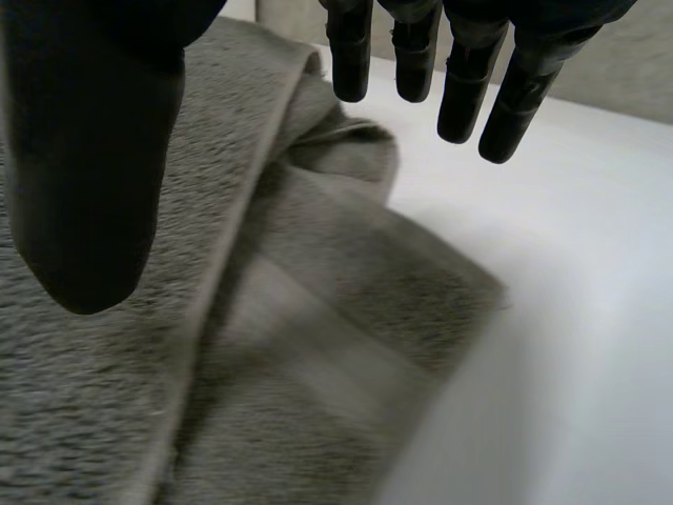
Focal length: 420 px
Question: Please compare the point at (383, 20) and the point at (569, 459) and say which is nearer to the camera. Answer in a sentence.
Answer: The point at (569, 459) is closer.

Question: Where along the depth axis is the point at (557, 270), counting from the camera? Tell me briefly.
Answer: Around 25 cm.

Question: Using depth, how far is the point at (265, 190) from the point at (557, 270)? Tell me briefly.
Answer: Approximately 18 cm.

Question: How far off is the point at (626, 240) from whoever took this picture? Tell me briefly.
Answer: About 28 cm.

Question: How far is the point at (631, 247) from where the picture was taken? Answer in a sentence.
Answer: It's roughly 27 cm from the lens.

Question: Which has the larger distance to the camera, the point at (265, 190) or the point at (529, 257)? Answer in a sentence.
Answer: It would be the point at (529, 257).

